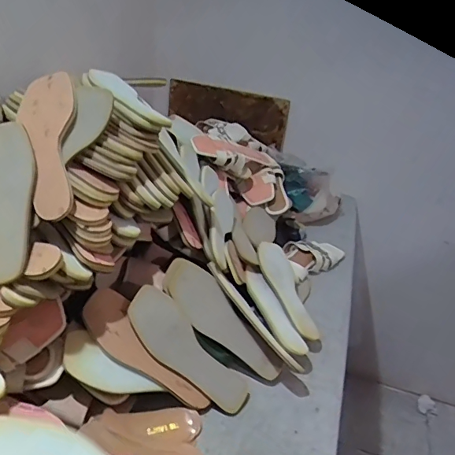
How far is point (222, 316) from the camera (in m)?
0.750
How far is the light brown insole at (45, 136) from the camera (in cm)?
63.4
